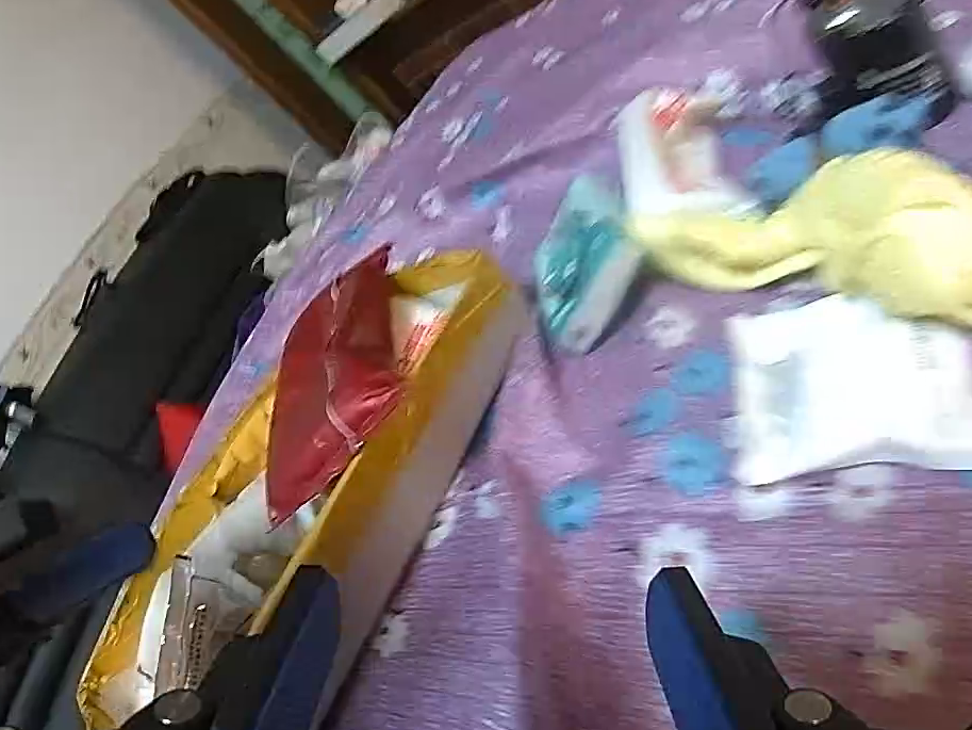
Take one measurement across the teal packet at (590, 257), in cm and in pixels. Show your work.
Actual span ≈ 7.4 cm
Edge pixels: (549, 341), (622, 194)
Apparent span = √((622 - 549)² + (341 - 194)²) = 164 px
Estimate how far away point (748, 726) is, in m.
0.072
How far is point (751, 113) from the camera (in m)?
0.307
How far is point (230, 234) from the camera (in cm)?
144.5
